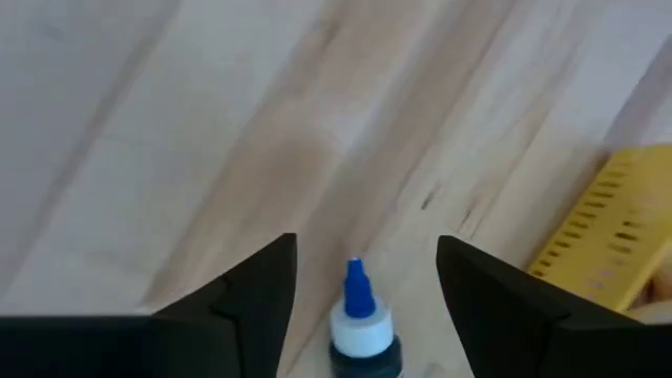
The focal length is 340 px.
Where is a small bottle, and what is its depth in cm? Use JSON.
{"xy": [364, 348], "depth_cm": 14.6}
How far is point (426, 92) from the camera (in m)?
0.163
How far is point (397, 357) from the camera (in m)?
0.155
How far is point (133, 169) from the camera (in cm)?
13.3
